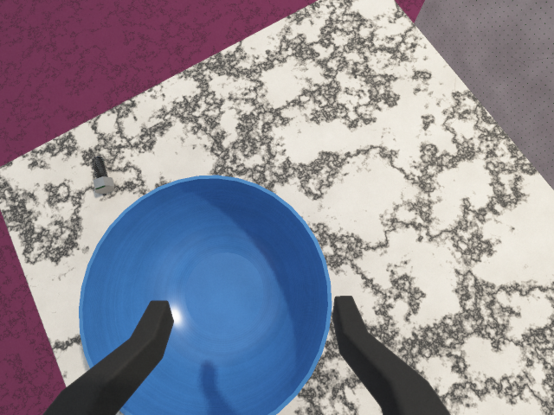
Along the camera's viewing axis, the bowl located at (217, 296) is 319 mm out.
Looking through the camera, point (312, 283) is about 276 mm away.
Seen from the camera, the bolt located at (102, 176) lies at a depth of 338 mm.
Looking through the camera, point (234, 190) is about 283 mm away.
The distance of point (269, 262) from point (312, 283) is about 59 mm.
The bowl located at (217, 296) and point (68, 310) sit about 157 mm from each other.
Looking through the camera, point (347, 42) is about 383 mm away.
